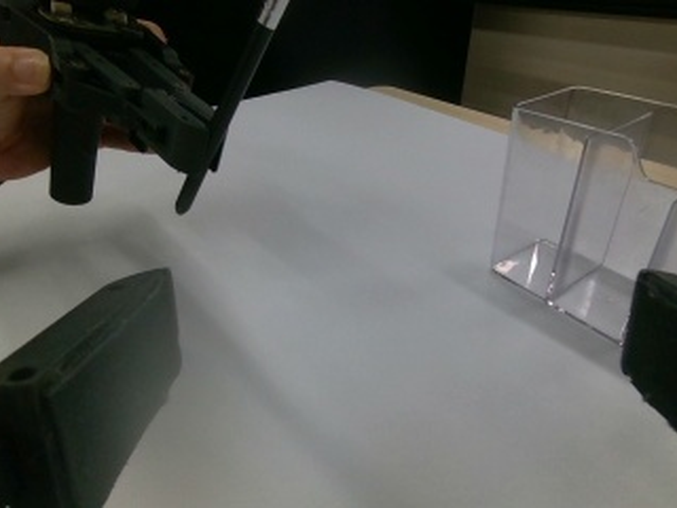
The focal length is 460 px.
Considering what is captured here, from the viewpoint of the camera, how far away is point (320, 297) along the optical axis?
266 millimetres

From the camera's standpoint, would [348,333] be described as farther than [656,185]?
Yes

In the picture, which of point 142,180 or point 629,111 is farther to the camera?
point 142,180

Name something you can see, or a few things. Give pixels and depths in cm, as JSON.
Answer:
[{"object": "organizer", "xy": [587, 212], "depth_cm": 21.0}]

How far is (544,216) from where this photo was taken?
23.1 centimetres

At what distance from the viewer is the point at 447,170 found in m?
0.405

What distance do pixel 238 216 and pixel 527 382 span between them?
0.234 m

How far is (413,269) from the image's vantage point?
28.3cm

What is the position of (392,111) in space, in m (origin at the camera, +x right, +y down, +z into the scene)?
(0.066, -0.173, 0.554)

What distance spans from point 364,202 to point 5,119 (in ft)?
0.749

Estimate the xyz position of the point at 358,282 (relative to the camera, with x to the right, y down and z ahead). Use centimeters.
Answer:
(1.2, 1.7, 27.7)

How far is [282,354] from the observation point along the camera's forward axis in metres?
0.231

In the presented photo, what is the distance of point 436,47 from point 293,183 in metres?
1.061

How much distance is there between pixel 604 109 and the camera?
0.240m

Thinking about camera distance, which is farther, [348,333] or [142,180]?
[142,180]

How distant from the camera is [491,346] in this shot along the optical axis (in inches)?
8.93

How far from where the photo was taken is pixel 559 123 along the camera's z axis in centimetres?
20.6

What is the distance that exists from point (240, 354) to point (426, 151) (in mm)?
293
